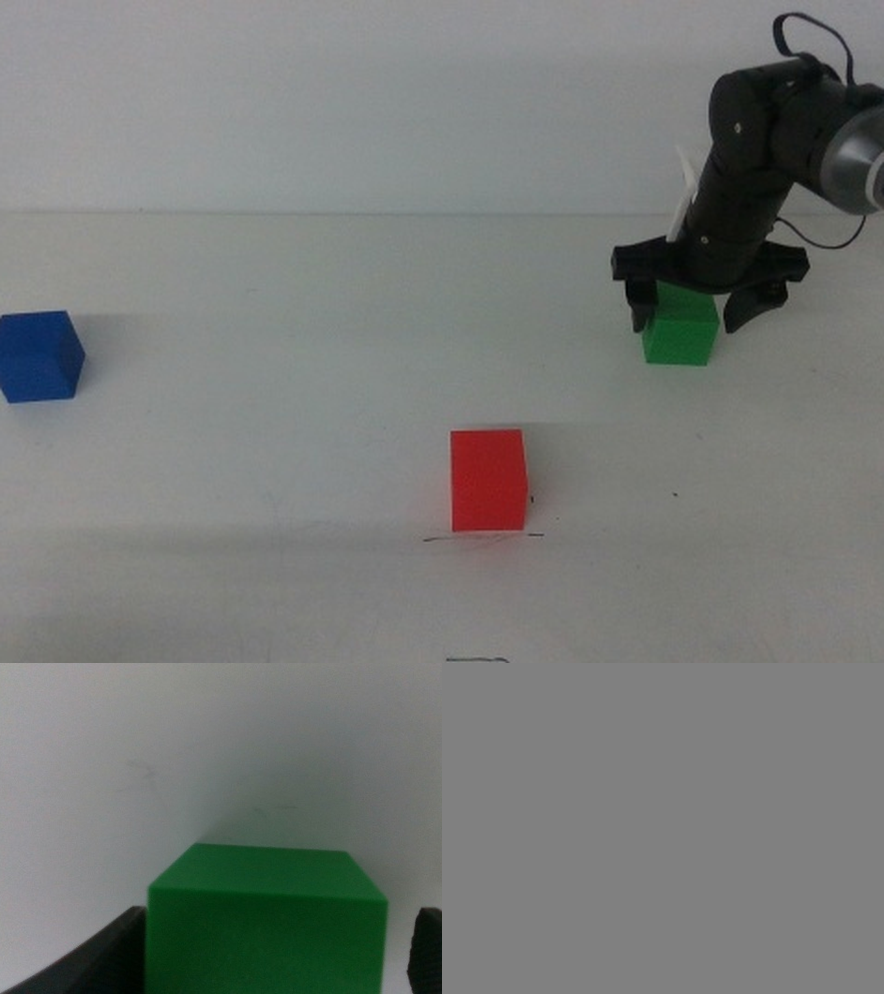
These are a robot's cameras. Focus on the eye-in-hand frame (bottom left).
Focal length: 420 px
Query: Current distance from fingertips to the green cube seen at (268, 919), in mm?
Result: 34 millimetres
